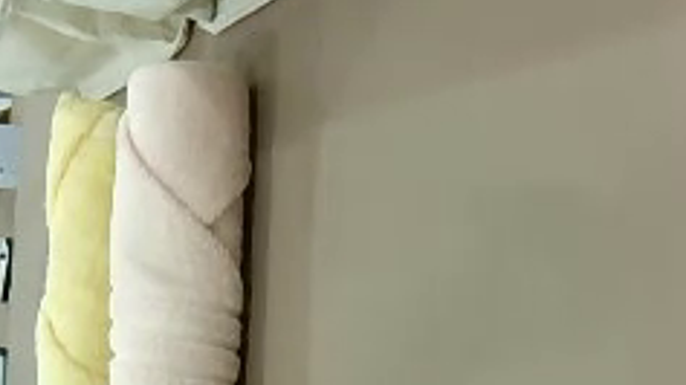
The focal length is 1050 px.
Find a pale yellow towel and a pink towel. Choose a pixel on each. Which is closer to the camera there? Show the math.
Pale yellow towel: at (79, 163), depth ~ 71.4 cm
Pink towel: at (183, 143), depth ~ 56.4 cm
Depths: 56.4 < 71.4
Closer: pink towel
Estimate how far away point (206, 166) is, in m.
0.566
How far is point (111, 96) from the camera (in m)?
0.872
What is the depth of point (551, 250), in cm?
36.9
